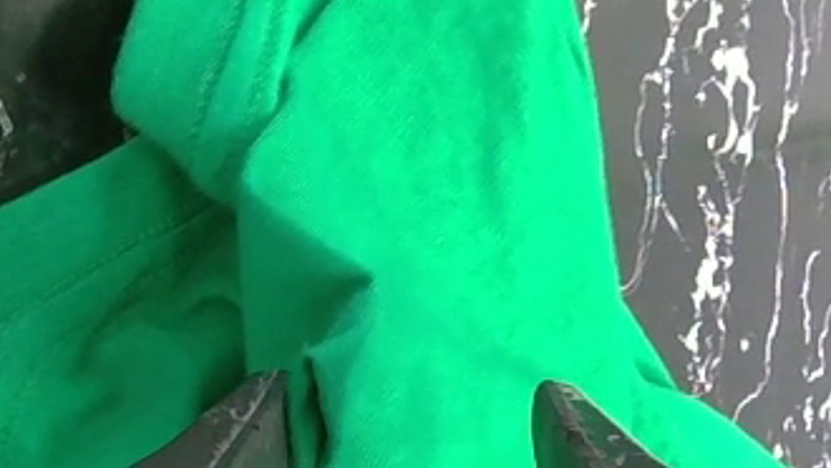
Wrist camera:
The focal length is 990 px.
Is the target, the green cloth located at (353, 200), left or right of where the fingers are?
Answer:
left
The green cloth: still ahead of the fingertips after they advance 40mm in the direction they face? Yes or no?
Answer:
yes
